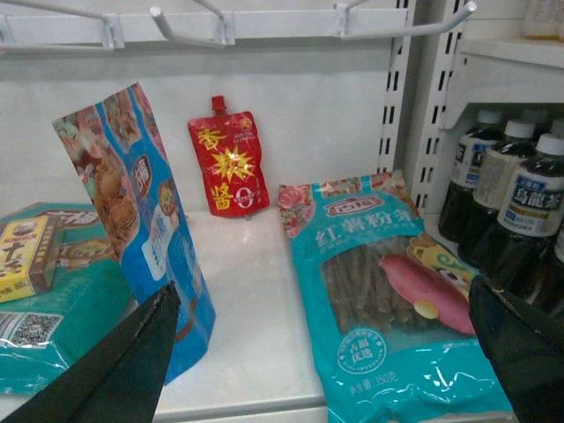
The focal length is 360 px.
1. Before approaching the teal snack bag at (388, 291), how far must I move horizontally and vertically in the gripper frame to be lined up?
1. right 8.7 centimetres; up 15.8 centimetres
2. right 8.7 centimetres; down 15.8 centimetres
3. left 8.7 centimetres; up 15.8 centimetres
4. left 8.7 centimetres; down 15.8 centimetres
2
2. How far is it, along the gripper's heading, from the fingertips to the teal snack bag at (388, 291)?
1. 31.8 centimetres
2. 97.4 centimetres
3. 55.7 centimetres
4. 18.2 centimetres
4
